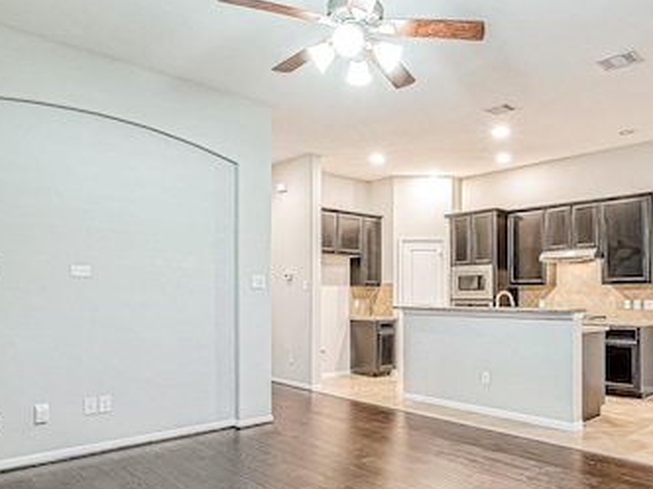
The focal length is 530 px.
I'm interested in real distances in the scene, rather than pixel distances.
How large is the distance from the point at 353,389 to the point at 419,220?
289 centimetres

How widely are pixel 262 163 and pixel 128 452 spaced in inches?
109

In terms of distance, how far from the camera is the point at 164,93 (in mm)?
4960

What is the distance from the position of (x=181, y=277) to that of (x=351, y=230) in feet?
12.1

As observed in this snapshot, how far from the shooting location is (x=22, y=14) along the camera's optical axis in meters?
4.10

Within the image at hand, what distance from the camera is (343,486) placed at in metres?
3.34

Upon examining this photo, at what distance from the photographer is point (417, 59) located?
4.25 m

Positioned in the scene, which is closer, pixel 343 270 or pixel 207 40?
pixel 207 40

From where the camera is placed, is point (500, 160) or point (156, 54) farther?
point (500, 160)

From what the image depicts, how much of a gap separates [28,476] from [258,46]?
341cm

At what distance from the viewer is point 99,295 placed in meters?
4.58

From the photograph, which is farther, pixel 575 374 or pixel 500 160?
pixel 500 160

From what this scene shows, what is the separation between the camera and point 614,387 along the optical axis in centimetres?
580

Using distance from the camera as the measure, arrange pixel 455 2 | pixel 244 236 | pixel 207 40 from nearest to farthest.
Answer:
pixel 455 2
pixel 207 40
pixel 244 236

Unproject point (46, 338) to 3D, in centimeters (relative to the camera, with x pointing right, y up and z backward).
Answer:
(-198, -72, -433)

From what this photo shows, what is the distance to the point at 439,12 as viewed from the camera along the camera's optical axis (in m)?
3.56

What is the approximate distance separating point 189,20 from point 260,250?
6.87ft

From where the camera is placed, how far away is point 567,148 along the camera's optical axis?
6.45 meters

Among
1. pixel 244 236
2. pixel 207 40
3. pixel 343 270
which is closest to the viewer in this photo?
pixel 207 40

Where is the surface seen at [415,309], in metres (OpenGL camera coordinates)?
(1.05, -0.75, -5.95)

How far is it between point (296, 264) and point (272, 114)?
94.2 inches

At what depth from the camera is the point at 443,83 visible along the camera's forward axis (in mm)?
4688

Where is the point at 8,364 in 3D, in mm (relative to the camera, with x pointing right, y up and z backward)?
(-2155, -868, -4177)
